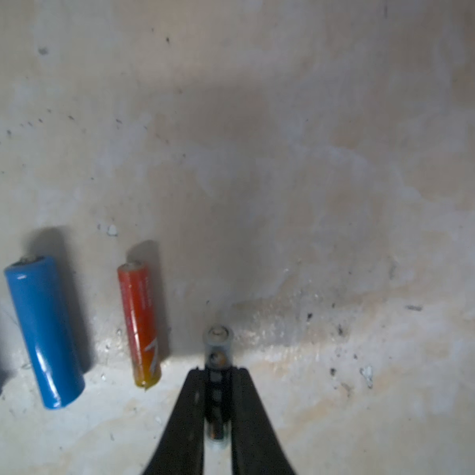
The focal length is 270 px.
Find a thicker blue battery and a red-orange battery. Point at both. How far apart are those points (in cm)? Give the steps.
Thicker blue battery: at (31, 274), depth ≈ 8.3 cm
Red-orange battery: at (133, 271), depth ≈ 8.9 cm
Offset across the image ≈ 3.0 cm
Depth offset = 8.9 − 8.3 = 0.6 cm
Total distance = √(offset across the image² + depth offset²) = √(3.0² + 0.6²) = 3.1 cm
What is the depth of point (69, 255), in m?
0.10
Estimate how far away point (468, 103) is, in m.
0.10
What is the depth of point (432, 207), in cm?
10.6
